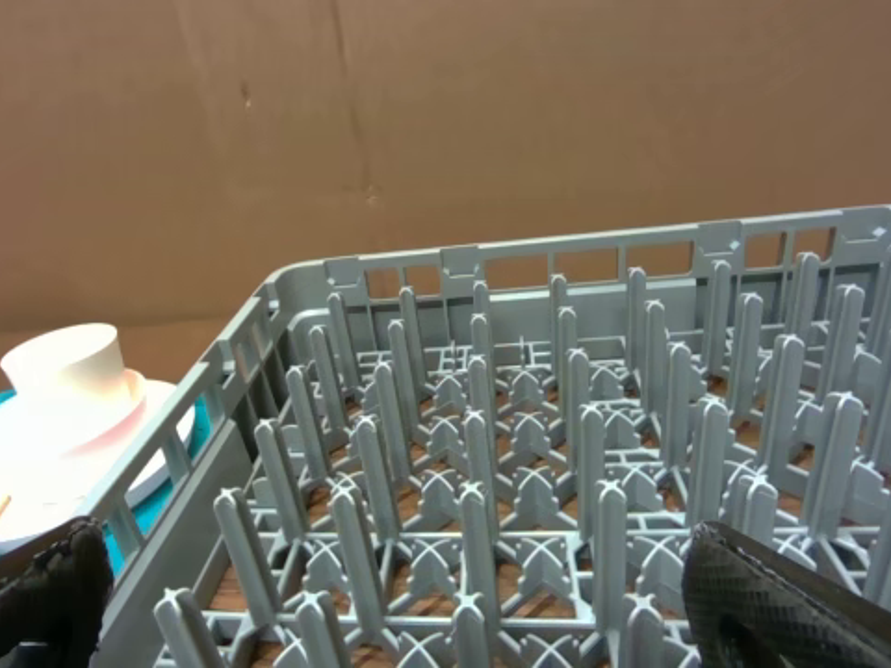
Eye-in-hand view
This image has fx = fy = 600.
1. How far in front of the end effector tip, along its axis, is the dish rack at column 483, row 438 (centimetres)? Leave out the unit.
20.7
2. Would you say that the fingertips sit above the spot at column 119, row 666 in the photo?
yes
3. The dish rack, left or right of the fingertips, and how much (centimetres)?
right by 4.8
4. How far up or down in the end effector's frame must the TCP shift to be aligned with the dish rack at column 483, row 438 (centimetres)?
down by 12.1
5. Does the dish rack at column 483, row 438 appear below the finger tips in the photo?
no
